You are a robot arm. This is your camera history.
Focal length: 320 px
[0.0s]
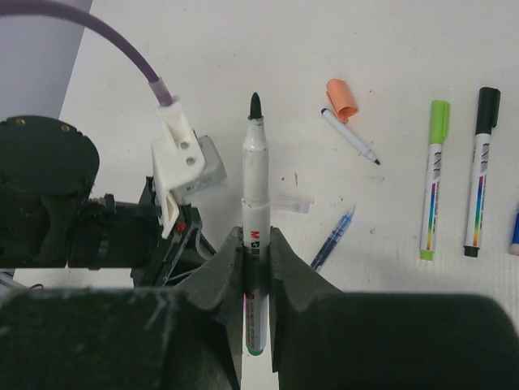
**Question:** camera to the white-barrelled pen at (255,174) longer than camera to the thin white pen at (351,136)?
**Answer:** No.

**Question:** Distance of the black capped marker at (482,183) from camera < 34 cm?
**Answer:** Yes.

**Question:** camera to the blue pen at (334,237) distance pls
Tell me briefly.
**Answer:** Depth: 30.2 cm.

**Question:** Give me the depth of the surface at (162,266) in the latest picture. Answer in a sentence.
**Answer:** I'd estimate 27.0 cm.

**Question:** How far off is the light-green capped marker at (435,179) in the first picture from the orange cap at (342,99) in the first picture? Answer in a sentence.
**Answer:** I get 11.6 cm.

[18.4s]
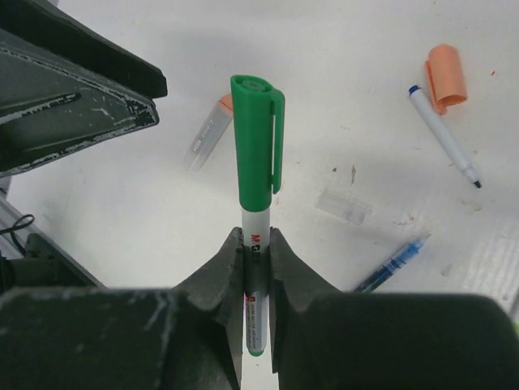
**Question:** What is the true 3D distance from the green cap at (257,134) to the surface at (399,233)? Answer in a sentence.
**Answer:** It's about 18.9 cm.

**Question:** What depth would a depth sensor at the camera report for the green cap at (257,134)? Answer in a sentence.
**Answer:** I'd say 8.9 cm.

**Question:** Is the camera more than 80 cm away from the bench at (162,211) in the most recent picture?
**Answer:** No.

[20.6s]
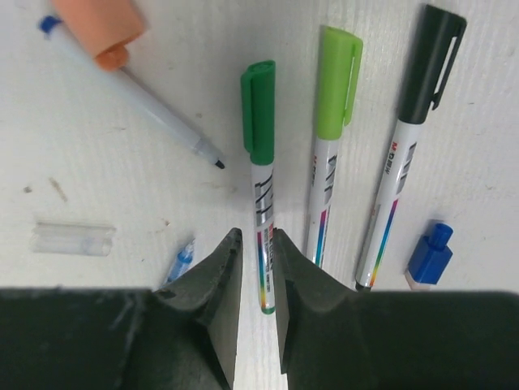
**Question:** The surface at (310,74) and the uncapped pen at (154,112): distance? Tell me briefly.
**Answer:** Around 6.6 cm.

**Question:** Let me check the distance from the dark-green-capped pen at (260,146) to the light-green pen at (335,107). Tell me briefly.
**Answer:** Estimated: 3.5 cm.

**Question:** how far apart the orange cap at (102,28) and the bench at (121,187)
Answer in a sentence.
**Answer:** That's roughly 7.6 cm.

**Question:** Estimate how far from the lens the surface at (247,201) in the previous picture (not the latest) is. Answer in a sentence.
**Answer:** The camera is 10.3 cm from the surface at (247,201) in the previous picture (not the latest).

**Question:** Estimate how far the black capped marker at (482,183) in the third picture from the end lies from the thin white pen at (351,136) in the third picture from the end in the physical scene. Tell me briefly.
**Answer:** Straight line: 12.0 cm.

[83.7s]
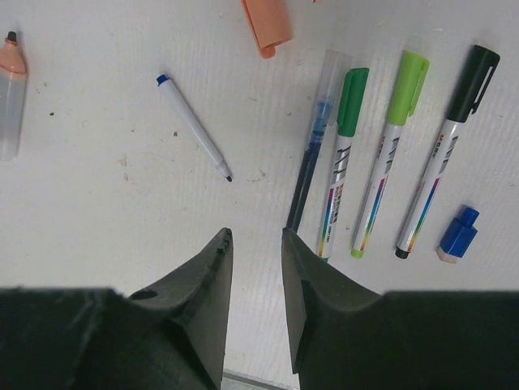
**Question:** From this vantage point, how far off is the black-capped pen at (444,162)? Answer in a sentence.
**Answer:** That's 19.8 cm.

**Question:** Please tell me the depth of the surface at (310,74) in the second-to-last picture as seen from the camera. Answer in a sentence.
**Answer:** It's about 12.8 cm away.

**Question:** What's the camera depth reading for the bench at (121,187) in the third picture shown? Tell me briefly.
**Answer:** Looks like 15.8 cm.

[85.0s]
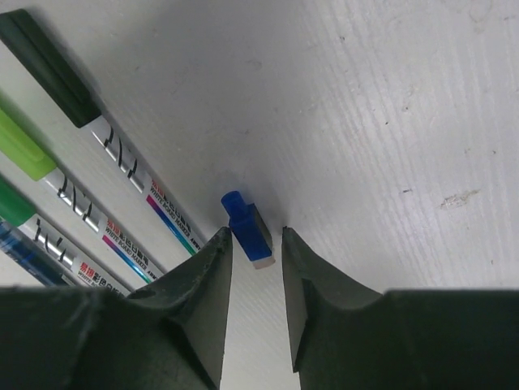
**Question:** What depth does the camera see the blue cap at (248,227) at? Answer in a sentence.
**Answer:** I'd say 13.9 cm.

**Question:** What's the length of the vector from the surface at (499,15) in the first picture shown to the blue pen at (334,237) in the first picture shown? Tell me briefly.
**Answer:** About 24.2 cm.

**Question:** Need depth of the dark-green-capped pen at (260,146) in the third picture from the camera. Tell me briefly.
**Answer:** Roughly 13.5 cm from the viewpoint.

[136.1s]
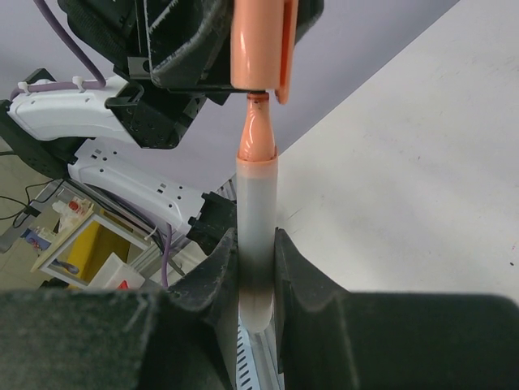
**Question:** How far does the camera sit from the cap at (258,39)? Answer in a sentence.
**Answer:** I'd estimate 8.5 cm.

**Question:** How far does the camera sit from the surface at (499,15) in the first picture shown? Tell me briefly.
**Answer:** About 27.4 cm from the camera.

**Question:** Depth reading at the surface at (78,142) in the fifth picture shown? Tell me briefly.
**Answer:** Roughly 13.1 cm from the viewpoint.

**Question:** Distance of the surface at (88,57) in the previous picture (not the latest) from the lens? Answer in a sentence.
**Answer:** The camera is 11.3 cm from the surface at (88,57) in the previous picture (not the latest).

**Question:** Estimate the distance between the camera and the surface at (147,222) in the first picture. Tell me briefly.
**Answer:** About 26.0 cm from the camera.

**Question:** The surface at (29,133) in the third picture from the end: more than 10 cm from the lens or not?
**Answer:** Yes.

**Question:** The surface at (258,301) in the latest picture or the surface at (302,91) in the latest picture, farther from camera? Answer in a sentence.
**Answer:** I think the surface at (302,91) in the latest picture.

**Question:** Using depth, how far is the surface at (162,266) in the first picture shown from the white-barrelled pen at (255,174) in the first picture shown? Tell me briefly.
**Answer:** Around 20.2 cm, point to point.

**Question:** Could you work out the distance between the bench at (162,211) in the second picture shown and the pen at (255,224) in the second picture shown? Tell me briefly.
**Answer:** About 28.7 cm.

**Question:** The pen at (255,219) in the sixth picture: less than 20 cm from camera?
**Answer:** Yes.

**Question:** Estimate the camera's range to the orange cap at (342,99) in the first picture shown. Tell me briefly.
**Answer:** 31.4 cm or so.

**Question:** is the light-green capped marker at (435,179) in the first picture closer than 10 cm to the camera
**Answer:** No.

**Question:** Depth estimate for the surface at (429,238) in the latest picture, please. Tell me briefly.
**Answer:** Roughly 38.2 cm from the viewpoint.

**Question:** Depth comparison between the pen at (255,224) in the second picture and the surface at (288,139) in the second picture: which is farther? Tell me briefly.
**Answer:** The surface at (288,139) in the second picture, by depth.

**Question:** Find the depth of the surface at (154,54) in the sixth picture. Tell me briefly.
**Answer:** 14.7 cm.

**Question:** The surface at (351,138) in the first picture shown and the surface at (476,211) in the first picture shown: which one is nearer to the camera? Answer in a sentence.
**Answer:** The surface at (476,211) in the first picture shown is closer.

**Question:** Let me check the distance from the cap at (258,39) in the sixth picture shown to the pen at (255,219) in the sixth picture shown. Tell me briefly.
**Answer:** Somewhere around 5.7 cm.

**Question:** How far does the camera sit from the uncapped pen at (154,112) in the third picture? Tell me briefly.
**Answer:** Around 13.1 cm.

